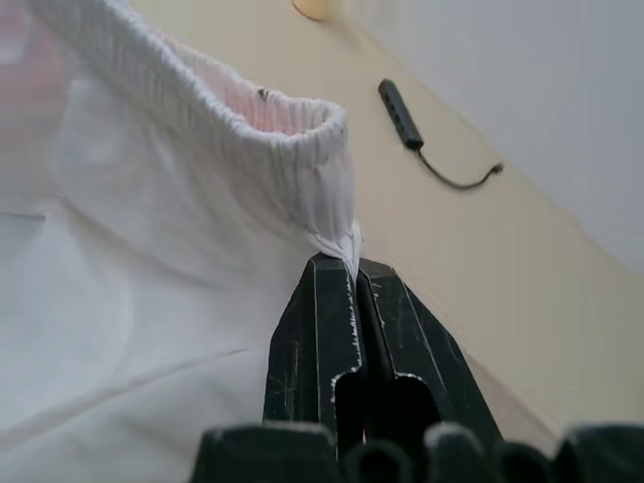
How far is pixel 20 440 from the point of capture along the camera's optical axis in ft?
0.52

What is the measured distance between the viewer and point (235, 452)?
4.7cm

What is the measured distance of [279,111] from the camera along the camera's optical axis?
0.284ft

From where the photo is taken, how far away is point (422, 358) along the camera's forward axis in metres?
0.06

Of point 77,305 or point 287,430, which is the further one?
point 77,305

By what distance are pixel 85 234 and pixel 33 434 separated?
0.270 ft

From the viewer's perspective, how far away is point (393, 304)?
69mm

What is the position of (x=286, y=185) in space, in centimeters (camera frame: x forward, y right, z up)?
(8.2, -0.7, 1.1)

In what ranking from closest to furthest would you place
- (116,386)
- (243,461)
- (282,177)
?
(243,461), (282,177), (116,386)

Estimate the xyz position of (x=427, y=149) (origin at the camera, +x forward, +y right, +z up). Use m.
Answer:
(0.498, 0.135, 0.114)

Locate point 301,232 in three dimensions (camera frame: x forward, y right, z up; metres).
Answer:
(0.087, -0.004, 0.002)

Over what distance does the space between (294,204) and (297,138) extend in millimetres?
14

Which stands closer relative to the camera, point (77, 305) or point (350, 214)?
point (350, 214)

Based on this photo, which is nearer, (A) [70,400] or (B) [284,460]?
(B) [284,460]

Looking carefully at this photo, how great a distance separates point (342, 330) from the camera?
0.06 metres

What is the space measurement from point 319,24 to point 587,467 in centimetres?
62.1

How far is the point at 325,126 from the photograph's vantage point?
0.08m

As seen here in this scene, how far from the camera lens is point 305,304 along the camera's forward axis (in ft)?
0.23

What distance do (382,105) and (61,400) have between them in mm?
477

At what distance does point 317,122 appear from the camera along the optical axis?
0.08m

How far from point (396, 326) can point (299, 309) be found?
0.02 meters

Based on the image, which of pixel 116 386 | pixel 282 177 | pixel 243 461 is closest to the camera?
pixel 243 461

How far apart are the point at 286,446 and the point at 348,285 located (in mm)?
32
